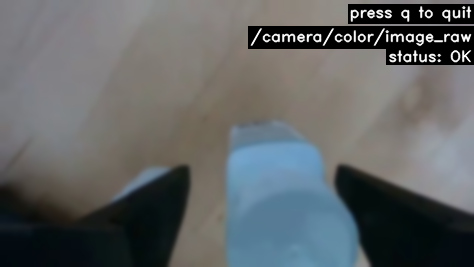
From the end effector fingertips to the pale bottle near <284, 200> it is 46 millimeters.
